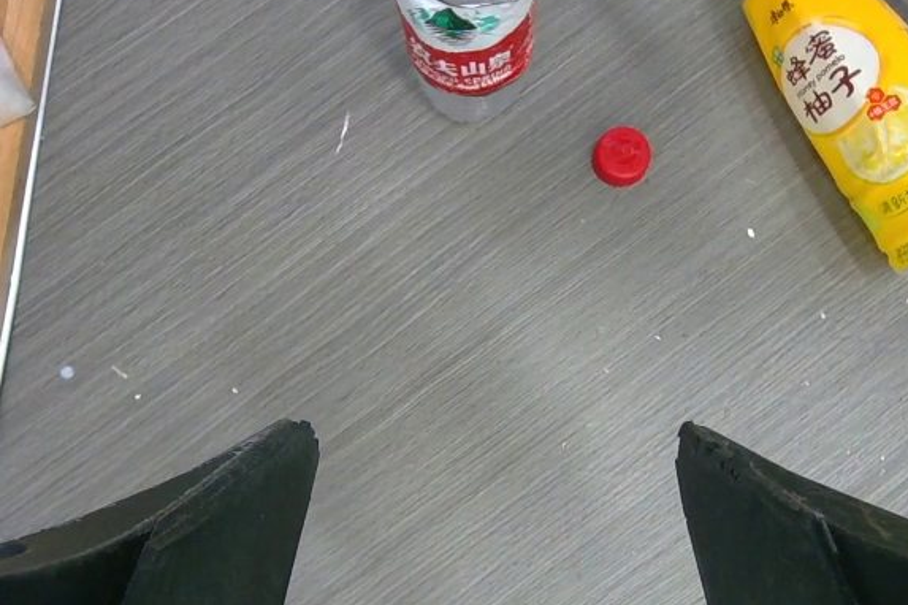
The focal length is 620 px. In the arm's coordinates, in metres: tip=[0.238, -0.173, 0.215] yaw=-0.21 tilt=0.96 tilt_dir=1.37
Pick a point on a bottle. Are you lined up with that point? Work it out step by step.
Bottle: pixel (466, 24)
Where the gripper would land if lowered straight down: (503, 423)
Error right in the picture ≈ -0.014 m
Error up in the picture ≈ 0.162 m
Picture right, in the arm's axes = (cos(yaw), sin(yaw)) = (cos(-0.21), sin(-0.21)) = (0.978, -0.208)
Picture up, in the arm's axes = (-sin(yaw), cos(yaw)) = (0.208, 0.978)
Move = error right * picture right + error up * picture up = -0.014 * (0.978, -0.208) + 0.162 * (0.208, 0.978) = (0.020, 0.161) m
Target = tip + move = (0.238, -0.173) + (0.020, 0.161) = (0.258, -0.012) m
Distance to move = sqrt(0.020^2 + 0.161^2) = 0.162 m
Lined up (within 0.02 m)? 0.162 >= 0.02, so no
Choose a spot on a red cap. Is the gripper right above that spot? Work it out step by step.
Red cap: pixel (621, 157)
Where the gripper would land if lowered straight down: (503, 423)
Error right in the picture ≈ 0.066 m
Error up in the picture ≈ 0.146 m
Picture right, in the arm's axes = (cos(yaw), sin(yaw)) = (cos(-0.21), sin(-0.21)) = (0.978, -0.208)
Picture up, in the arm's axes = (-sin(yaw), cos(yaw)) = (0.208, 0.978)
Move = error right * picture right + error up * picture up = 0.066 * (0.978, -0.208) + 0.146 * (0.208, 0.978) = (0.095, 0.129) m
Target = tip + move = (0.238, -0.173) + (0.095, 0.129) = (0.333, -0.044) m
Distance to move = sqrt(0.095^2 + 0.129^2) = 0.160 m
Lined up (within 0.02 m)? 0.160 >= 0.02, so no
